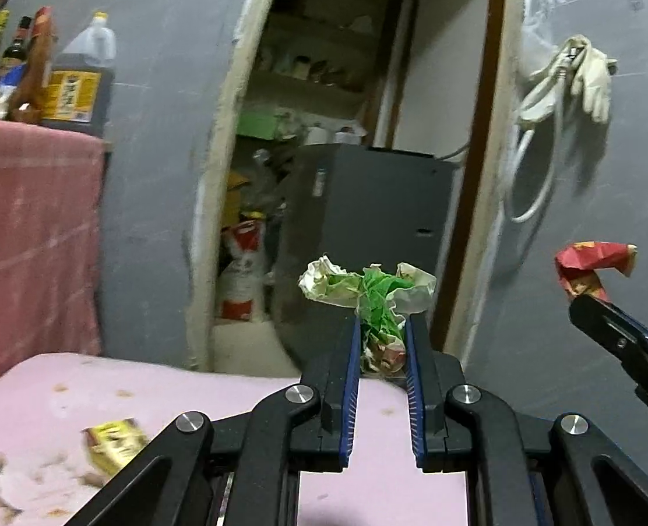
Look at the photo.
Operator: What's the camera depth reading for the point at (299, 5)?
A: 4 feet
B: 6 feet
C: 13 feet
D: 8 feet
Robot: B
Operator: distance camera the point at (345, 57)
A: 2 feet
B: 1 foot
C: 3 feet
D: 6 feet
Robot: D
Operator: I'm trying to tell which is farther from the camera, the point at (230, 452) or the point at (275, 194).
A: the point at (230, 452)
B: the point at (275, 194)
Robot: B
